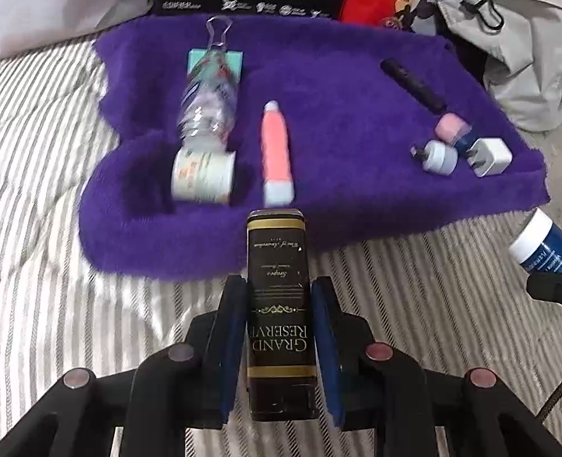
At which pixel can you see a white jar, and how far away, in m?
(202, 177), 0.175 m

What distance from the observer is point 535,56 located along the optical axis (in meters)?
0.270

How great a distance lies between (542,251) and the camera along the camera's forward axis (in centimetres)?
16.6

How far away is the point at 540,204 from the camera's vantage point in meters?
0.268

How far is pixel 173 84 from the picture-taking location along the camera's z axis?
0.241m

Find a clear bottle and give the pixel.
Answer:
[209,101]

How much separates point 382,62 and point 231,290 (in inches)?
11.85

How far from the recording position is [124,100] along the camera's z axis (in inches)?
7.25

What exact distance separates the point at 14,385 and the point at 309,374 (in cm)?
14.8

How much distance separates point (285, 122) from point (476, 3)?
25.5cm

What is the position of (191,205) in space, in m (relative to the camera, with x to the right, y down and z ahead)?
(-0.049, -0.012, 0.187)

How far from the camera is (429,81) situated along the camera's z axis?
324 mm

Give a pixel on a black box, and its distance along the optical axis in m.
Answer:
[281, 315], 0.115 m

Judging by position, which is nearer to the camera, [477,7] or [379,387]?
[379,387]

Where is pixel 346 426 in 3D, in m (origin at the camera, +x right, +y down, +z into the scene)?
(0.014, 0.044, 0.067)

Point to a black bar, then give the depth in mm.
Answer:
[413,85], 299 mm

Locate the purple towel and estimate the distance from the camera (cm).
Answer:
(340, 78), 29.2 cm

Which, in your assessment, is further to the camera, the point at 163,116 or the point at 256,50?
the point at 256,50

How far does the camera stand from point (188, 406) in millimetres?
67

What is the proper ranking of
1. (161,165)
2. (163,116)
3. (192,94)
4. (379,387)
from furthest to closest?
(163,116)
(192,94)
(161,165)
(379,387)

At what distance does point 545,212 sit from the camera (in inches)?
10.51

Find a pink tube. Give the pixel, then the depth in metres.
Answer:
(276, 154), 0.211 metres

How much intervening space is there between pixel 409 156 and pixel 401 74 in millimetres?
112
